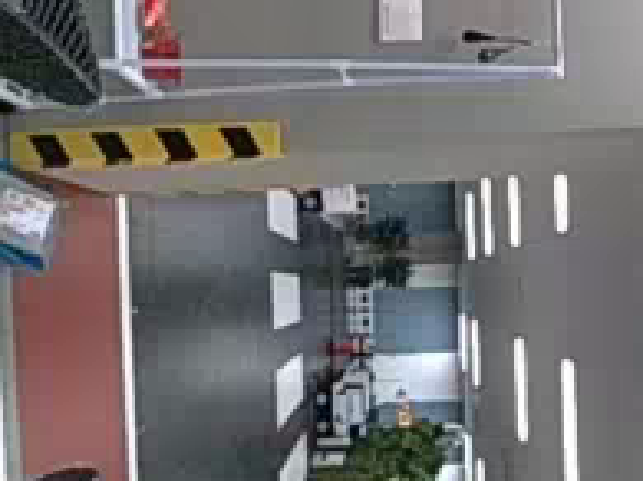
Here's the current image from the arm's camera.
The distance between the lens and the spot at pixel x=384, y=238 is 10.0 metres.
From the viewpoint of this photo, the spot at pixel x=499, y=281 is 8.9 metres away.
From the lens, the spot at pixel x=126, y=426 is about 3.0 metres away.
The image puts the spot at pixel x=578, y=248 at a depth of 5.8 metres.
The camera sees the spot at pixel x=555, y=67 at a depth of 1.8 metres.
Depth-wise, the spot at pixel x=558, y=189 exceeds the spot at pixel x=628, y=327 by 1.8 metres.
